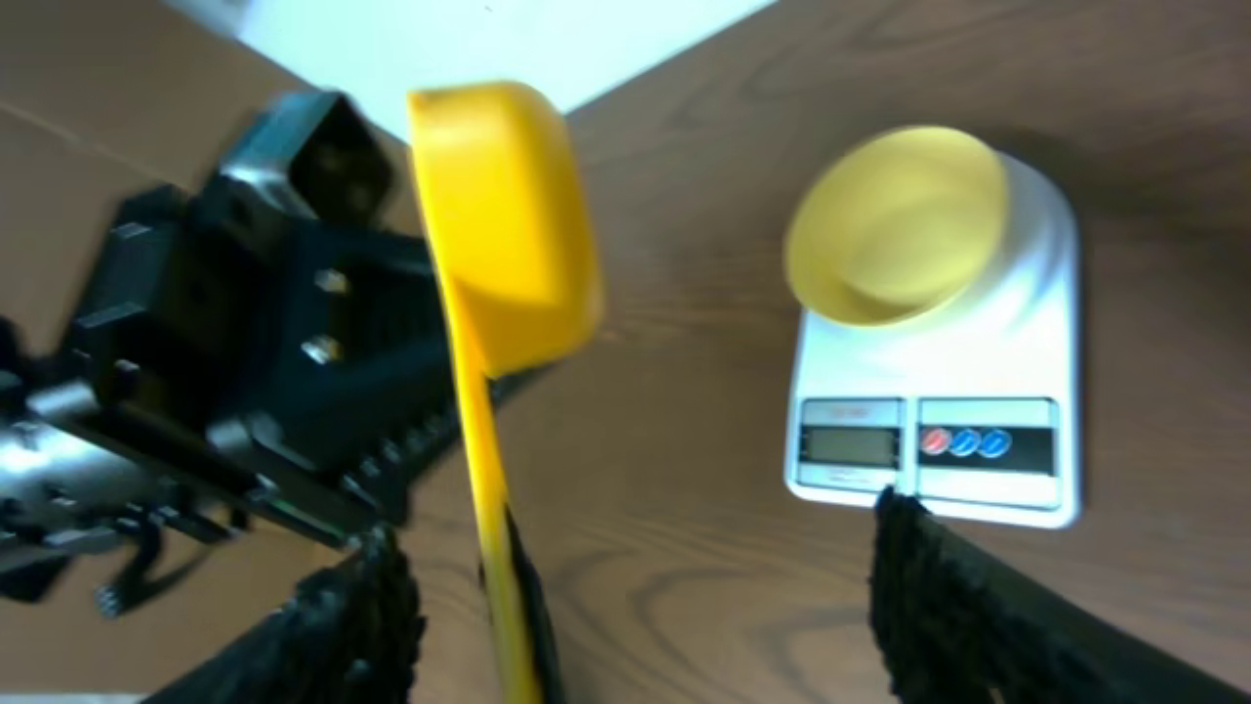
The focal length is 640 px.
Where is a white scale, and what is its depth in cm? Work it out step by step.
Pixel: (935, 413)
Edges: (800, 341), (1078, 341)
Span in the image = 1078 - 800 = 278 px
True span ~ 15.1 cm
Depth = focal length * true span / span in the image = 640 * 15.1 / 278 = 34.8 cm
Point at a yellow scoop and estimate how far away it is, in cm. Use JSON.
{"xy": [493, 157], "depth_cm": 11.1}
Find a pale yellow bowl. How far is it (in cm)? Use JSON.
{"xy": [902, 218], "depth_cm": 37.8}
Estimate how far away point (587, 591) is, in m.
0.504
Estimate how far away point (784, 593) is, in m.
0.389
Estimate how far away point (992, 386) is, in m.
0.329
